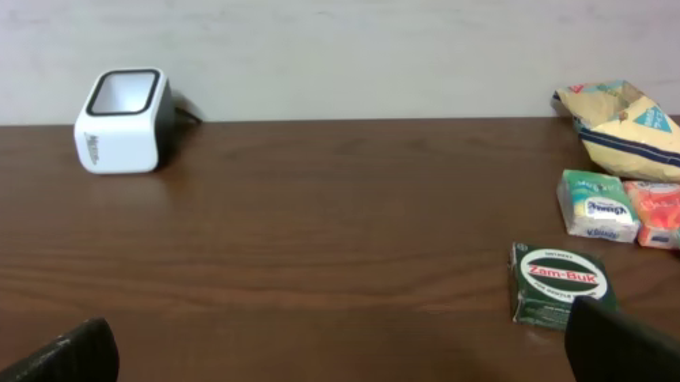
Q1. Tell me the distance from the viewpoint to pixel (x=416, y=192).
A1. 45.9 cm.

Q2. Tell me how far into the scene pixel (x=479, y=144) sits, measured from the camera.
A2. 55.1 cm.

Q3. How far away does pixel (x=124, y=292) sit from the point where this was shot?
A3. 33.9 cm.

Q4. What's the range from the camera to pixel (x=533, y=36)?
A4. 56.5 cm.

